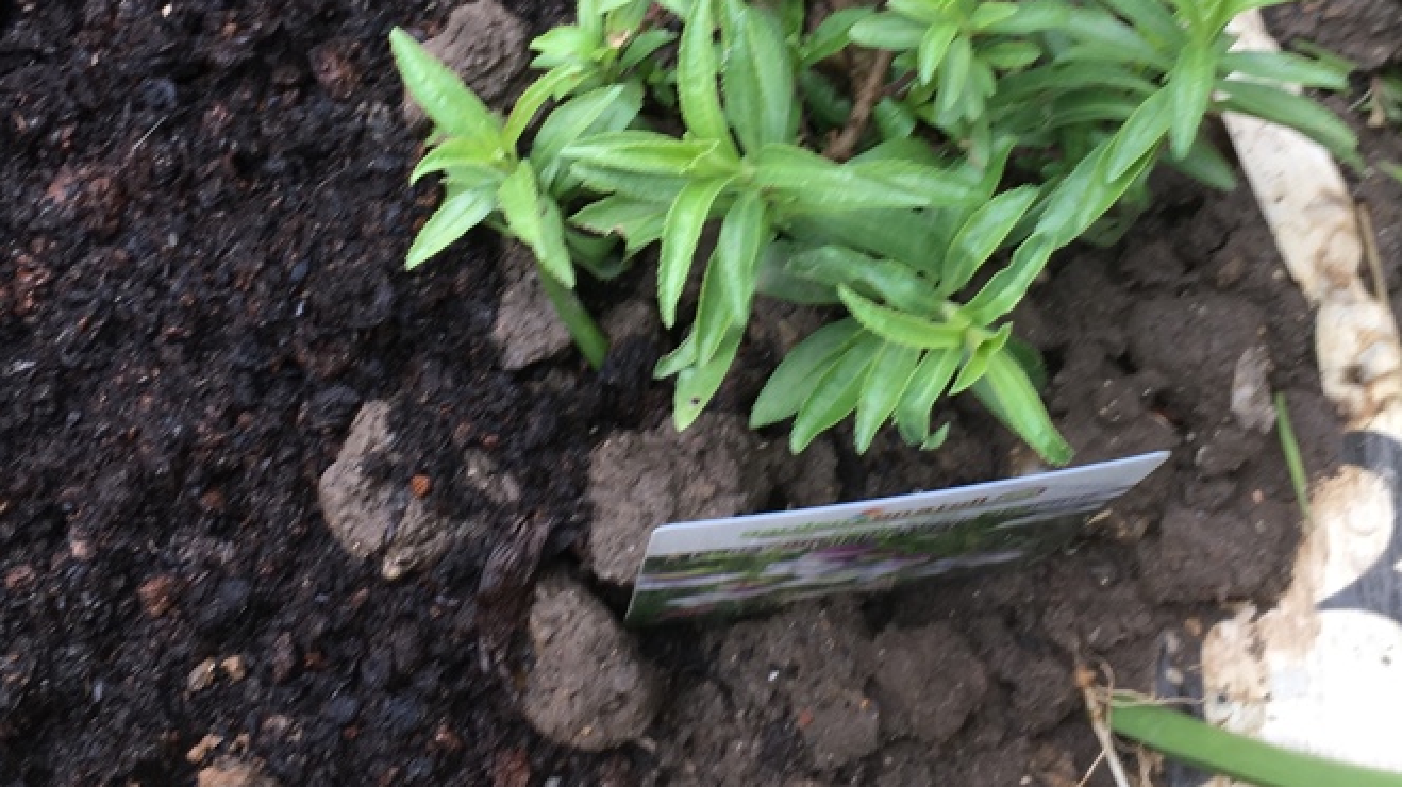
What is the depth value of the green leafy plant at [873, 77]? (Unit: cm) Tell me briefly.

Close to 39 centimetres.

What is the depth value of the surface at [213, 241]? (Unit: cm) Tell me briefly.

Close to 40 centimetres.

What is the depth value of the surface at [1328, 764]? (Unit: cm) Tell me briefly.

Close to 40 centimetres.

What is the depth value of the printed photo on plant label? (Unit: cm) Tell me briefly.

Close to 38 centimetres.

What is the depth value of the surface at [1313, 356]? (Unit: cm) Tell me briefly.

Close to 42 centimetres.

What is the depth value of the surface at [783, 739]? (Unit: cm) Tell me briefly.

Close to 40 centimetres.

